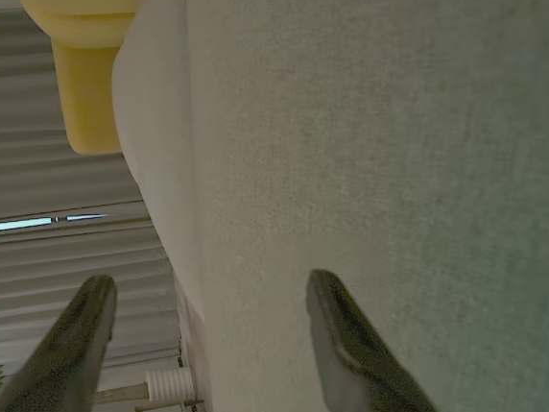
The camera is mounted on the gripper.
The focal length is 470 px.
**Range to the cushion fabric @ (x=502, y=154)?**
105 mm

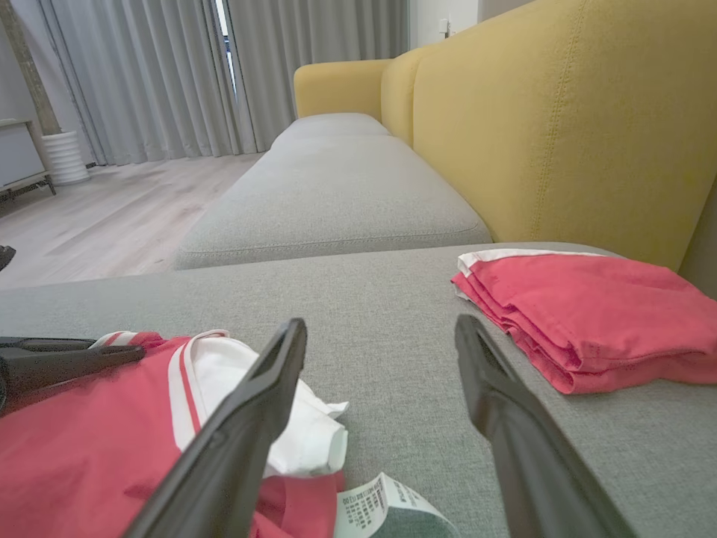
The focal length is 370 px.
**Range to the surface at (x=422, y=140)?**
1337 mm

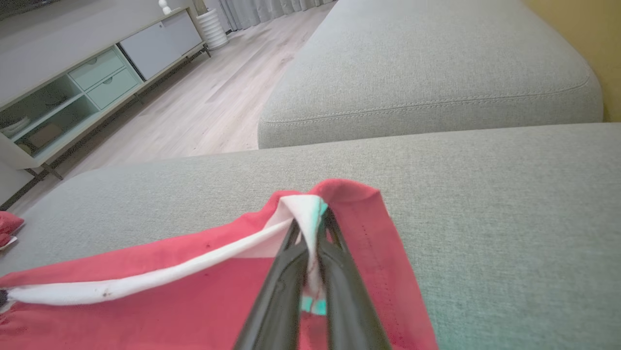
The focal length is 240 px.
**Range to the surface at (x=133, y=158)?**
1399 mm

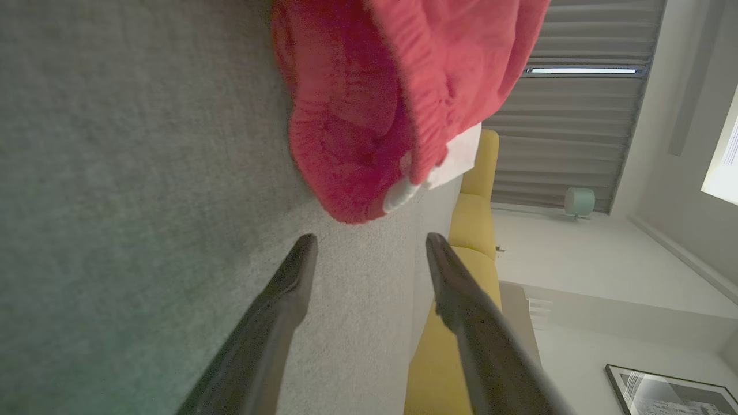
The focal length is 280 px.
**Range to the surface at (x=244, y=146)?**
99 mm

